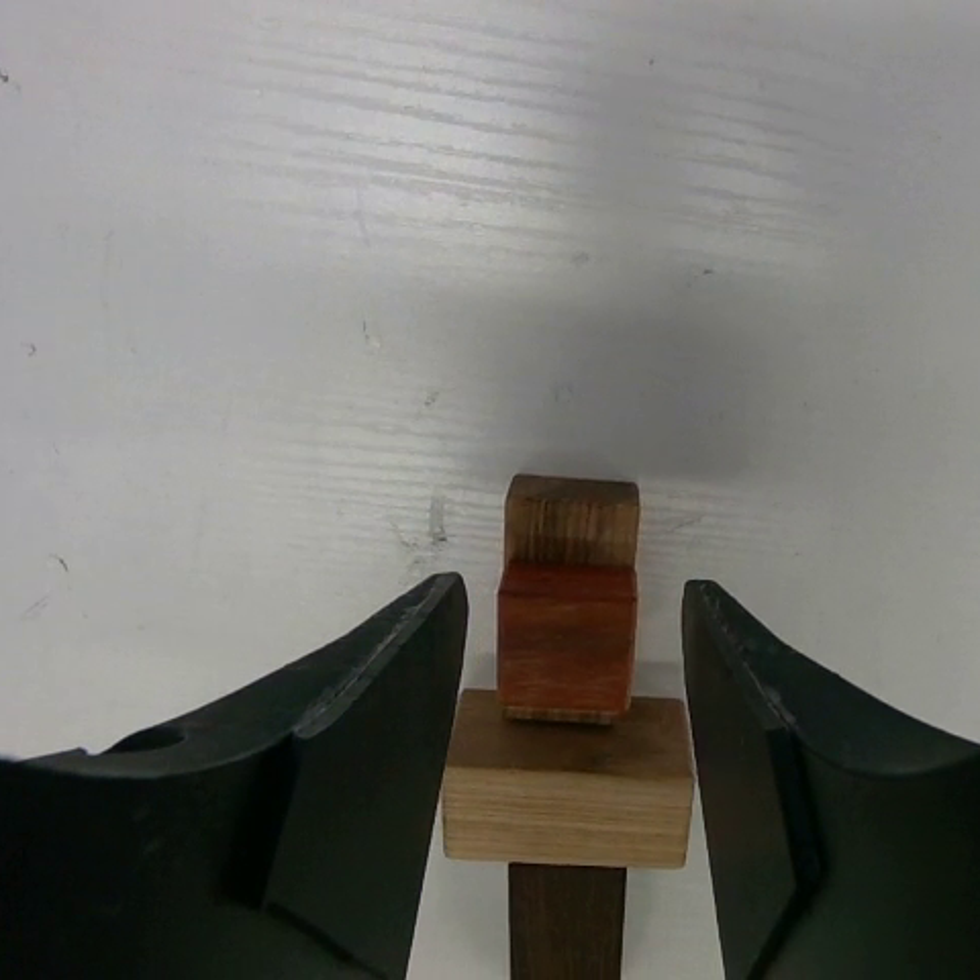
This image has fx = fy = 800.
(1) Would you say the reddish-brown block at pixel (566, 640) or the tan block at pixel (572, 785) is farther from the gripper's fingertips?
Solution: The tan block.
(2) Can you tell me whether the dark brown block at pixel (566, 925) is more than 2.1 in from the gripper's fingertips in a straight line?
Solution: Yes.
